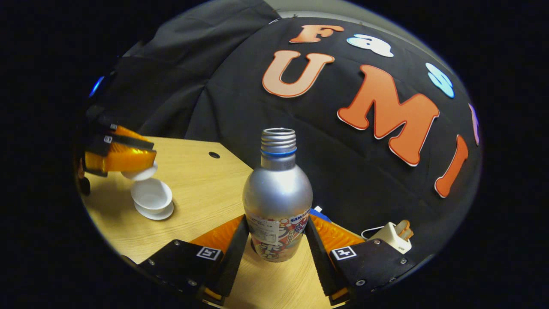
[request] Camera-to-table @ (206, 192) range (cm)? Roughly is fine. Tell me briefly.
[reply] Around 33 centimetres.
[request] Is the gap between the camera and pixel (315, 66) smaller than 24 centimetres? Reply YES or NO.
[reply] NO
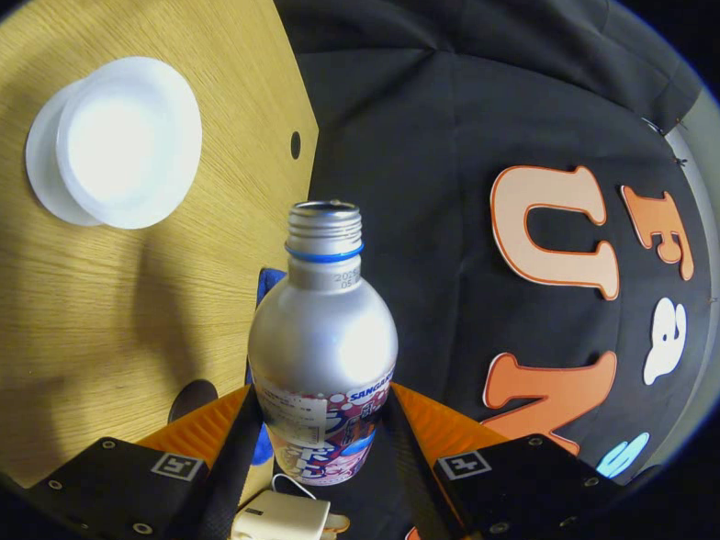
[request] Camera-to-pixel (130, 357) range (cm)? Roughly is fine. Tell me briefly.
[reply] Around 17 centimetres.
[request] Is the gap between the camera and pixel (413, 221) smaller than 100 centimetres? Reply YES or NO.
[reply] YES
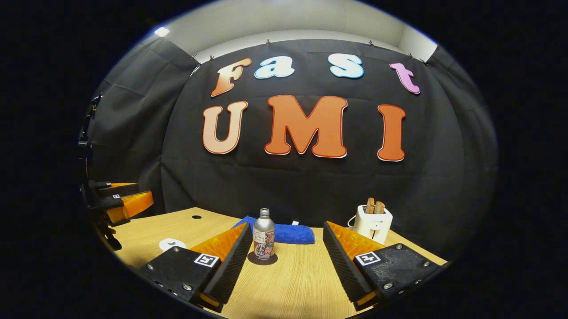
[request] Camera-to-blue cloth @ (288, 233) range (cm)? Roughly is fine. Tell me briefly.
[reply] Around 50 centimetres.
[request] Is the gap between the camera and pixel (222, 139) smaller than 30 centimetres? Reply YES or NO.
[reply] NO
